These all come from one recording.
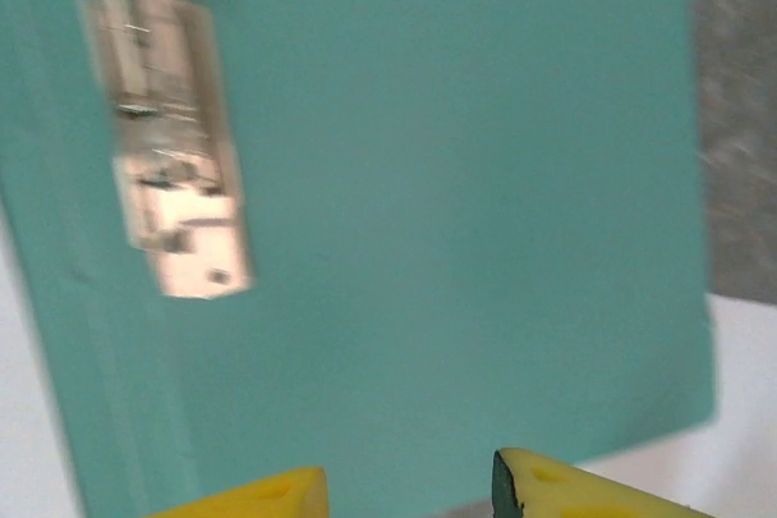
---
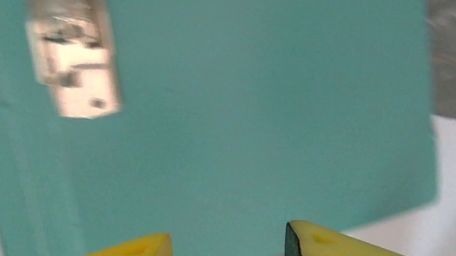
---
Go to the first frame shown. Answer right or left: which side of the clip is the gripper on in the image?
right

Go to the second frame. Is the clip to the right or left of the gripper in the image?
left

